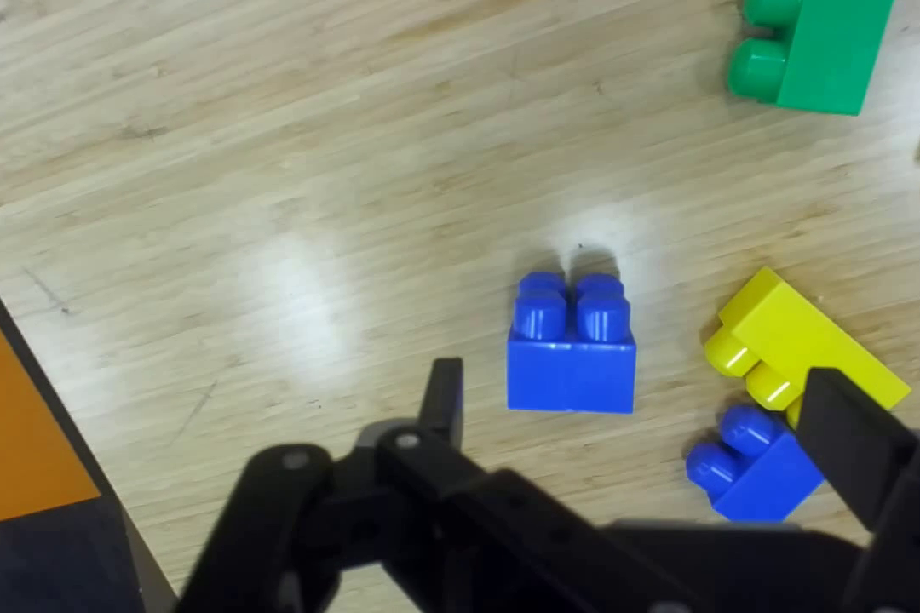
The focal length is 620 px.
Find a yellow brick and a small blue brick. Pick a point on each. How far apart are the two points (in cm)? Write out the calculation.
Yellow brick: at (775, 339), depth ≈ 32.7 cm
Small blue brick: at (571, 352), depth ≈ 30.1 cm
Offset across the image ≈ 10.9 cm
Depth offset = 32.7 - 30.1 = 2.6 cm
Straight-line distance = sqrt(offset across the image^2 + depth offset^2) = sqrt(10.9^2 + 2.6^2) = 11.2 cm
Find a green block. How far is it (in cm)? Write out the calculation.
Pixel: (802, 69)
Edges: (747, 39), (875, 59)
Size in the image = sqrt((875 - 747)^2 + (59 - 39)^2) = 130 px
Physical size ≈ 5.5 cm
Distance = focal length * physical size / size in the image = 620 * 5.5 / 130 = 26.2 cm
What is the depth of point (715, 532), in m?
0.096
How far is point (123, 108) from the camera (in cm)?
34.3
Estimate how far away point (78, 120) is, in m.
0.347
